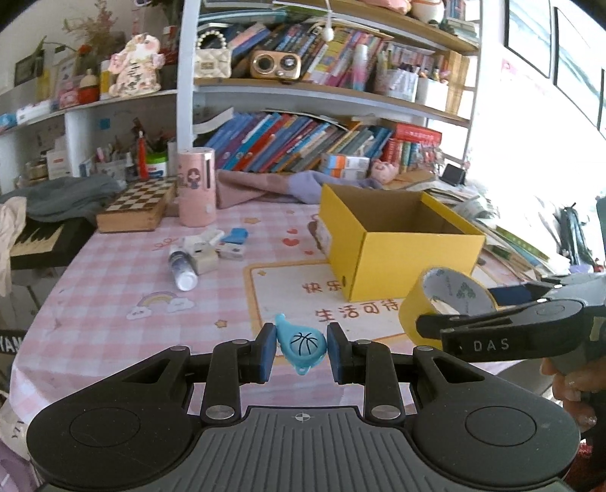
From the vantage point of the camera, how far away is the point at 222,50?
56.2 centimetres

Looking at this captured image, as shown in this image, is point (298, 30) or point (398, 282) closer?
point (398, 282)

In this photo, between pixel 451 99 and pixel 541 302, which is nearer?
pixel 541 302

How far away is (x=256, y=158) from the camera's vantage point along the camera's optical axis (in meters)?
0.809

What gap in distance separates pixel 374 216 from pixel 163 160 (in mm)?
622

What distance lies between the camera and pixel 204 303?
38.3cm

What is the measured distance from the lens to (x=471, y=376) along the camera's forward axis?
0.070m

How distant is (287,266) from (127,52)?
68.8cm

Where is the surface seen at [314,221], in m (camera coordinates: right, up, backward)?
(0.024, 0.094, -0.657)

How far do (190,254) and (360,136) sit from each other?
68.3 cm

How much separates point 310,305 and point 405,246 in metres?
0.160

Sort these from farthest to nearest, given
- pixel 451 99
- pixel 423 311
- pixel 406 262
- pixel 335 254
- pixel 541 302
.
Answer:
pixel 451 99 > pixel 335 254 > pixel 406 262 > pixel 423 311 > pixel 541 302

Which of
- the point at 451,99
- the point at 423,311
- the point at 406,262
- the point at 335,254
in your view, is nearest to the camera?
the point at 423,311

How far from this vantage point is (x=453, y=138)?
1.008 m

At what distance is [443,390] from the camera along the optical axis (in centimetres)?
6.4

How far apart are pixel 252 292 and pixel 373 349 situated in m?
0.339

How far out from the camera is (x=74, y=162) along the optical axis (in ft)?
2.114

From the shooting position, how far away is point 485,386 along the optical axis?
0.062 meters

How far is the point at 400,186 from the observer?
2.682 ft

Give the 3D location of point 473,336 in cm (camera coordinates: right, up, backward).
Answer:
(8.6, -3.8, -12.3)

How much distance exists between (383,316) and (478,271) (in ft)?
1.013

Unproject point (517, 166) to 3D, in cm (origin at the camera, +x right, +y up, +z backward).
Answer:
(129.7, 57.8, -128.5)

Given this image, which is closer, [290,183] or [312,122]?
[290,183]
